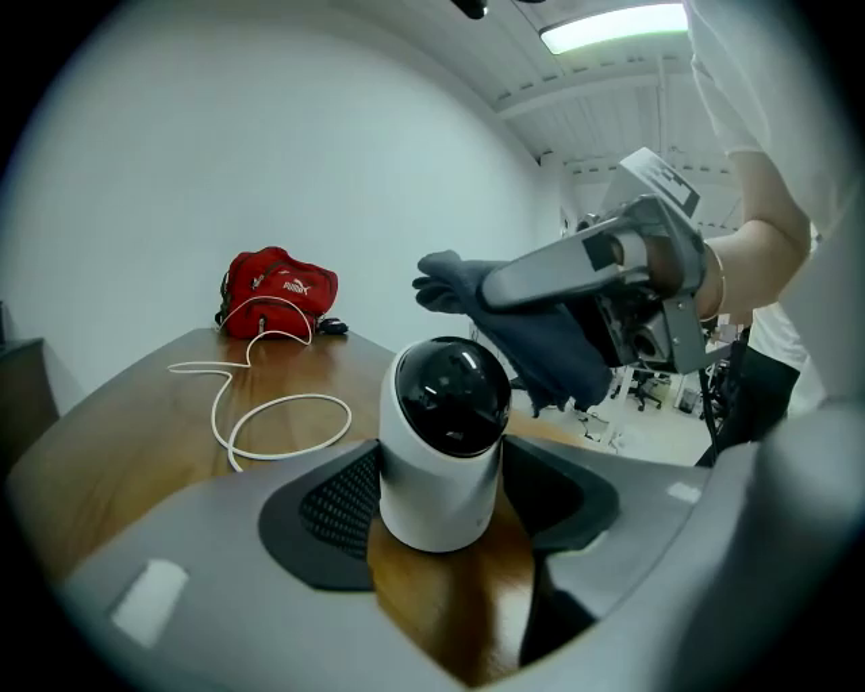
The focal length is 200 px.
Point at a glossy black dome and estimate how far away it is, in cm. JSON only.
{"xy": [452, 385], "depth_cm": 7.5}
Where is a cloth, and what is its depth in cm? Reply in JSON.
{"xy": [545, 345], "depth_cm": 10.0}
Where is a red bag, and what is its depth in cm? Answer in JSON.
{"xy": [262, 275], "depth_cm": 48.5}
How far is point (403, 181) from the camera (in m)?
0.917
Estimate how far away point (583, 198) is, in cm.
239.1
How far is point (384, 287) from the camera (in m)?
0.998
